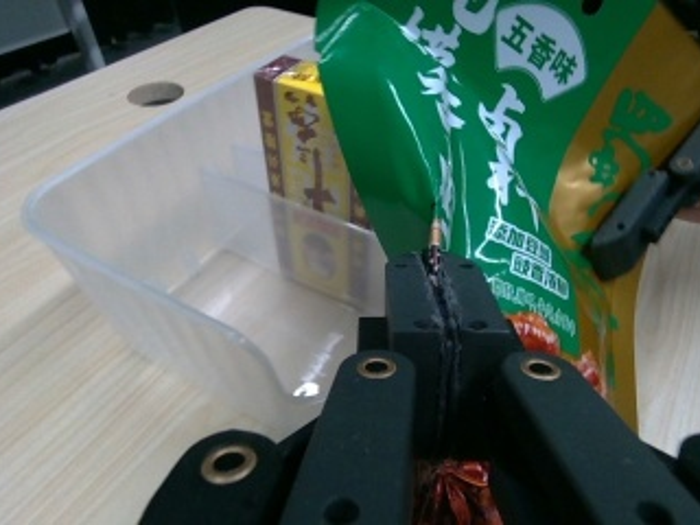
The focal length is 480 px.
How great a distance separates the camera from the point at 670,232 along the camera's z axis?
31.9 cm

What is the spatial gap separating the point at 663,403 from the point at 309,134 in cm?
22.0

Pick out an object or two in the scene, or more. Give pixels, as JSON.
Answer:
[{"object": "bag", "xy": [504, 132]}]

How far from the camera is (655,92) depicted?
0.162 metres

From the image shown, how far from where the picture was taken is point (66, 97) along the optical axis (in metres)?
0.453

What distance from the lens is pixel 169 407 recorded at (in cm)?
23.4

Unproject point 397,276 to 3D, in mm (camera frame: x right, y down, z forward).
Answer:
(9, 3, 94)

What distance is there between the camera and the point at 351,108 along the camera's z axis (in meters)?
0.125

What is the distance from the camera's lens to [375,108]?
0.121 m

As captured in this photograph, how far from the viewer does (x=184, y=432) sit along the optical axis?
22.6cm

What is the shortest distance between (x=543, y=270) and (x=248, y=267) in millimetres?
198

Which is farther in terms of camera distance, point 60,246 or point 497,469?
point 60,246

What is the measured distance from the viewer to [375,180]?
129 mm

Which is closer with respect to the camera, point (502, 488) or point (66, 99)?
point (502, 488)

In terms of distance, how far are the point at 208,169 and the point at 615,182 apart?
0.675ft

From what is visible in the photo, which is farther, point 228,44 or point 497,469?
point 228,44

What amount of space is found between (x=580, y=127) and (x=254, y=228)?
17.8 centimetres

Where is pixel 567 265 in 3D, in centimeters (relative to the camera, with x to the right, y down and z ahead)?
(7.4, 0.1, 15.6)
